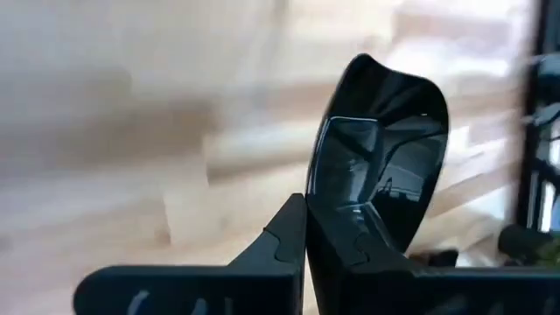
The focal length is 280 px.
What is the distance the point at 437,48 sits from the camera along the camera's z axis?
38.3 cm

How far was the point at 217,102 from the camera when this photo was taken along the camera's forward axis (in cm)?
24.9

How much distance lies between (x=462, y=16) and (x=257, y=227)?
406 mm

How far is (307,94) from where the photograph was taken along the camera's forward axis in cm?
29.4

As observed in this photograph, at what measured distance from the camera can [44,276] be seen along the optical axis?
0.208m

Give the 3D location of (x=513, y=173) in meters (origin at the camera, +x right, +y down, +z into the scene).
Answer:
(0.464, 0.027, 0.563)

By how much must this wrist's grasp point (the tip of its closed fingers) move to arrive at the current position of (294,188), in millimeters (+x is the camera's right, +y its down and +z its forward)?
(3, 11, 196)

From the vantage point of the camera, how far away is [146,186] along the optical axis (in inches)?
9.14

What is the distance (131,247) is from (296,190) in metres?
0.163

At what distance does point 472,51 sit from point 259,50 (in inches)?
14.05

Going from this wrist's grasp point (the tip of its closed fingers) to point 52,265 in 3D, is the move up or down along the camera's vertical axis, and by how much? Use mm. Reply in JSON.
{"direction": "down", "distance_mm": 60}

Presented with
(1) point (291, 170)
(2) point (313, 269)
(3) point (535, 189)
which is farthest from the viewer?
(3) point (535, 189)

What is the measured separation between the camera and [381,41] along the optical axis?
33.1 centimetres

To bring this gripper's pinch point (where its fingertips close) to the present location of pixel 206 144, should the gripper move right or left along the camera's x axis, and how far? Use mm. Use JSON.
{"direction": "left", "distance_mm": 77}

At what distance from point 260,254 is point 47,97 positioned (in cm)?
21.2

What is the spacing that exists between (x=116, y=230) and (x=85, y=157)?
0.207 ft

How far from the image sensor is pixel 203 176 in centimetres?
25.4

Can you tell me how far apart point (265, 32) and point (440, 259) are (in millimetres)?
412

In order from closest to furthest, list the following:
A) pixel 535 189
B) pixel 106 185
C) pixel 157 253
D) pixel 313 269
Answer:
1. pixel 313 269
2. pixel 106 185
3. pixel 157 253
4. pixel 535 189

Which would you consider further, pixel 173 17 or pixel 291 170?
pixel 291 170

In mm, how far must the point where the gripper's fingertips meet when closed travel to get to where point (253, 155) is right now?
171

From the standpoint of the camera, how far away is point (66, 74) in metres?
0.194

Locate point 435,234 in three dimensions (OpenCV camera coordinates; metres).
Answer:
(0.250, 0.122, 0.460)

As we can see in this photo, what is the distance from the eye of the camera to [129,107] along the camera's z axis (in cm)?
21.6

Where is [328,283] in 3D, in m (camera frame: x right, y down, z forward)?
(0.012, 0.032, 0.073)

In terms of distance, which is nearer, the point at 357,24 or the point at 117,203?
the point at 117,203

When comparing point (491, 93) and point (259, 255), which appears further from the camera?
point (491, 93)
